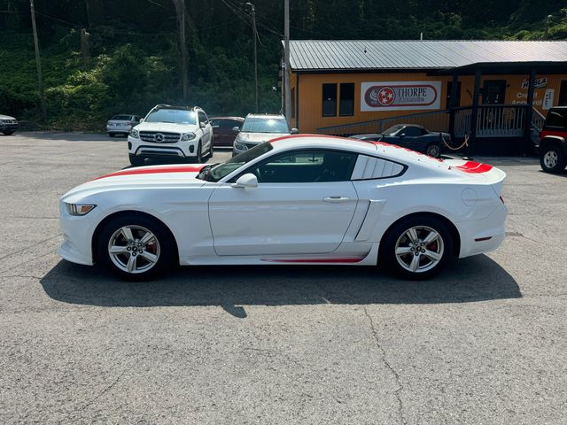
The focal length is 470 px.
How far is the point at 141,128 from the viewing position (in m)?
12.5

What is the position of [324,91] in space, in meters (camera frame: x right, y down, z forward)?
(2.01, -5.91, 22.92)

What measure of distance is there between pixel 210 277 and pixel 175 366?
1.74 m

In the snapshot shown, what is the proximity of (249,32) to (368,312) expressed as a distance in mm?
51019

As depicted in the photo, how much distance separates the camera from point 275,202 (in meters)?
4.69

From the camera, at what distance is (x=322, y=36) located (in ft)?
179

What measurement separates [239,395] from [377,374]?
946 millimetres

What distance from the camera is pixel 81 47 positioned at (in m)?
45.5

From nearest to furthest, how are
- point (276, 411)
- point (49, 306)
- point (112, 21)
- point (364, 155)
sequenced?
point (276, 411)
point (49, 306)
point (364, 155)
point (112, 21)

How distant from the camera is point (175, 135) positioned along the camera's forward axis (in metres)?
12.4

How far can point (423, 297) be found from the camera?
4523 mm

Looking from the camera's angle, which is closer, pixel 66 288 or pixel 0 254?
pixel 66 288

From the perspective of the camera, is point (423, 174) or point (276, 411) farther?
point (423, 174)

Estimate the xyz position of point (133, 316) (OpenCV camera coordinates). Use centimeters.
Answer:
(-128, 89, 400)

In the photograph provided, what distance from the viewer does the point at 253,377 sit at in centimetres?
312

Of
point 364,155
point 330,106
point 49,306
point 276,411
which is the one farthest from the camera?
point 330,106

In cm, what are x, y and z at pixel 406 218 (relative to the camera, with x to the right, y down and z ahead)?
(125, 6, 480)

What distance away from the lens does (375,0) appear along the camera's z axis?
60.1 m

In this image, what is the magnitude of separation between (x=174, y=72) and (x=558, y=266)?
40084mm

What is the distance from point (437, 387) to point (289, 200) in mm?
2283

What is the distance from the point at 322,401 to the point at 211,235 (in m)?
2.27

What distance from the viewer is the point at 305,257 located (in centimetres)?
481

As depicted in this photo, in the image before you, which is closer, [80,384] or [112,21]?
[80,384]
